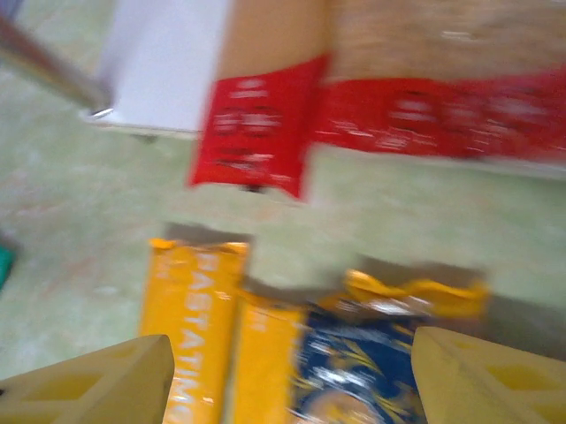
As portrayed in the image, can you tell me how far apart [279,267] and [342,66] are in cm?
16.1

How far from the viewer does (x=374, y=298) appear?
0.23 m

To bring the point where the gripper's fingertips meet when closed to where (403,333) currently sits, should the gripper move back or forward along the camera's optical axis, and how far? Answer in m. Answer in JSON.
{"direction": "forward", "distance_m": 0.112}

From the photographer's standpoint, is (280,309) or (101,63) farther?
(101,63)

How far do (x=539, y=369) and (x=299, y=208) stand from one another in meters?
0.23

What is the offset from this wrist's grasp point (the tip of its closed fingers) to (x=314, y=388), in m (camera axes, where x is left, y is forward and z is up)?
(-0.016, 0.120, -0.073)

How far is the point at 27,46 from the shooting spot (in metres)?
0.23

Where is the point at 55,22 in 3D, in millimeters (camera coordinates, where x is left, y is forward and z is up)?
(303, 449, 251)

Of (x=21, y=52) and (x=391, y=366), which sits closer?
(x=391, y=366)

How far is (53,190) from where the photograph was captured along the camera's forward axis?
0.38 metres

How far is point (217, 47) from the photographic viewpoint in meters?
0.27

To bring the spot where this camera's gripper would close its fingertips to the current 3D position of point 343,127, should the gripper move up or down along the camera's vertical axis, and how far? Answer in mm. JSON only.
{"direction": "up", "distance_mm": 85}

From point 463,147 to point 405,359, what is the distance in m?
0.12

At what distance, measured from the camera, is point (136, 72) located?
0.29 m

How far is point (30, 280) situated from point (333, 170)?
0.34m

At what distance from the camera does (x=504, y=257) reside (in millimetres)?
240

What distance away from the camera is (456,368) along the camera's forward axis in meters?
0.07

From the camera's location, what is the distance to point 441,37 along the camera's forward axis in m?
0.19

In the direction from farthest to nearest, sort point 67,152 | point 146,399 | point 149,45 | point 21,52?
1. point 67,152
2. point 149,45
3. point 21,52
4. point 146,399

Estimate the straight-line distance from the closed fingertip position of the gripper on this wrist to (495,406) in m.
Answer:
0.05

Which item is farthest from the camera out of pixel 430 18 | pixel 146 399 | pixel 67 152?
pixel 67 152

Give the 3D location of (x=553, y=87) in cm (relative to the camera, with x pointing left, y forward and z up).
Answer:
(-12.5, 15.9, 5.9)

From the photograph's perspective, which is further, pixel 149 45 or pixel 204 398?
pixel 149 45

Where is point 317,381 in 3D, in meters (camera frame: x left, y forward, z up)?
(-0.020, 0.213, -0.105)

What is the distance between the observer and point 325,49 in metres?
0.22

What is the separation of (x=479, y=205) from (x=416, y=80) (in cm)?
11.8

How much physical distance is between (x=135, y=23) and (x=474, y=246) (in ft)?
1.12
